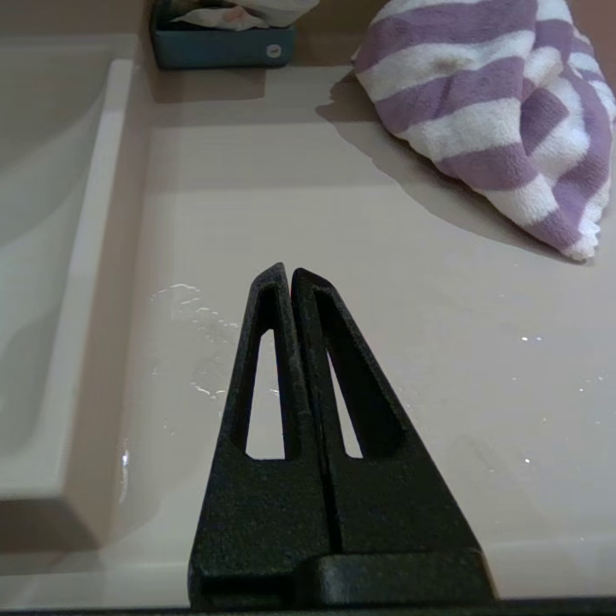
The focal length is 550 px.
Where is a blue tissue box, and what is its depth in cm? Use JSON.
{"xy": [188, 45], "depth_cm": 42.5}
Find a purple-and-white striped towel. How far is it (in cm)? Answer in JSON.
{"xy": [477, 71], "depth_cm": 32.5}
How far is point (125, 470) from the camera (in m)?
0.258
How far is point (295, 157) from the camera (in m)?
0.392
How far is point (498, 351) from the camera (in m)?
0.290
